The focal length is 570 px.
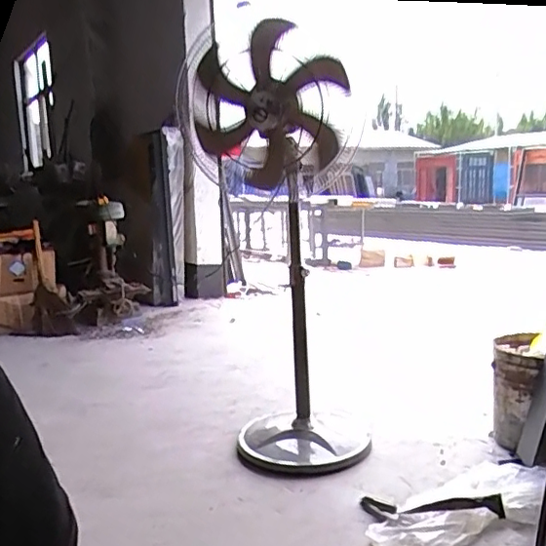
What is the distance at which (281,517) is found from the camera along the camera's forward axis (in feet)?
4.984

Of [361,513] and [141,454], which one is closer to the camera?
[361,513]

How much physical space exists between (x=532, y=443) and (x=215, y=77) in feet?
4.718

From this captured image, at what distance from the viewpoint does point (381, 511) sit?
1467 millimetres

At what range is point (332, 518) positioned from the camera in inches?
58.37

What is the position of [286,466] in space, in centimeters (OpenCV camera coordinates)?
(4.0, 58.6, 172.9)

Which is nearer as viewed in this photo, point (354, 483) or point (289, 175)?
point (354, 483)

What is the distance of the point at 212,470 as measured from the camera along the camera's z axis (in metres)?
1.802

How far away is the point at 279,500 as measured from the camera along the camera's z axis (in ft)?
5.184

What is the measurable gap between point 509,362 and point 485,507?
1.624 feet

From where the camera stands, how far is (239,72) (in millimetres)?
1607

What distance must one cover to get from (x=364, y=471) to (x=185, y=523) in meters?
0.583

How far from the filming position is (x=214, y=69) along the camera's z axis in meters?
1.711

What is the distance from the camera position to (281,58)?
1.522 metres

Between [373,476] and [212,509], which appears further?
[373,476]

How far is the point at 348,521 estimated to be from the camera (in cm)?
145.1

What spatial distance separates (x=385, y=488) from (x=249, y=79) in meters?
1.241

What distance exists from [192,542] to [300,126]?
1163mm

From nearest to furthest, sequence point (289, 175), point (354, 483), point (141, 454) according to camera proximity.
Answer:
point (354, 483) → point (289, 175) → point (141, 454)

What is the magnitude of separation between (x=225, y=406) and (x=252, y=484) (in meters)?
0.592

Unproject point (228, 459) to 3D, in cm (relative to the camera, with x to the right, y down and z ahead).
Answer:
(-14.2, 60.0, 183.4)

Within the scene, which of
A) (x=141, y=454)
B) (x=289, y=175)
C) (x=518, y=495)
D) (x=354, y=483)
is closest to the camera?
(x=518, y=495)

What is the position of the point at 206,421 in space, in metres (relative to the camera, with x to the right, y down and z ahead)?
(-0.246, 0.548, 2.105)
